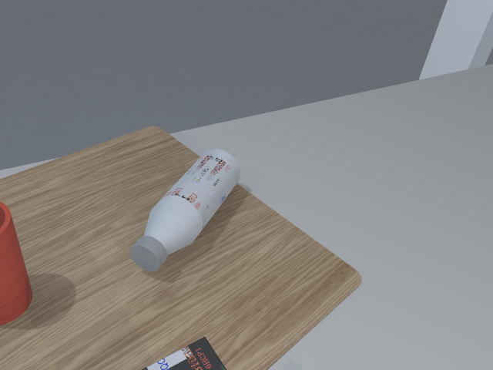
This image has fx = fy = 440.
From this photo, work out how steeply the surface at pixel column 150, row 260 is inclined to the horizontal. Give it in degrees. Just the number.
90
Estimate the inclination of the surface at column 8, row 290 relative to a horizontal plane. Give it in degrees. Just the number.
88
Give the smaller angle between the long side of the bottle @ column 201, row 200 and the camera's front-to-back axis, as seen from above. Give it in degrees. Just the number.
19
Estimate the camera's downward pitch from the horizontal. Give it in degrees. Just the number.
38
